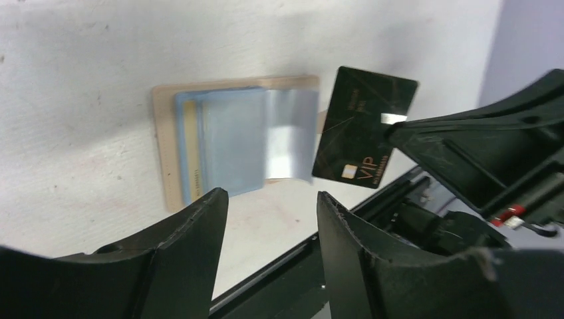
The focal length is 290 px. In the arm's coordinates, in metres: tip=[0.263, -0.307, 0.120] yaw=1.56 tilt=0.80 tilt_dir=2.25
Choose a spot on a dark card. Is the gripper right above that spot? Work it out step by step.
Dark card: pixel (372, 96)
Spot straight below the gripper: (189, 140)
Offset right in the image: about 0.093 m
Offset up in the image: about 0.039 m
Image right, in the arm's axes = (cos(yaw), sin(yaw)) = (cos(1.56), sin(1.56)) = (0.011, 1.000)
Image up, in the arm's axes = (-sin(yaw), cos(yaw)) = (-1.000, 0.011)
Move = offset right * image right + offset up * image up = 0.093 * (0.011, 1.000) + 0.039 * (-1.000, 0.011) = (-0.038, 0.093) m
New position = tip + move = (0.263, -0.307) + (-0.038, 0.093) = (0.225, -0.214) m
Distance to move = sqrt((-0.038)^2 + 0.093^2) = 0.100 m
Lined up (within 0.02 m)? 0.100 >= 0.02, so no
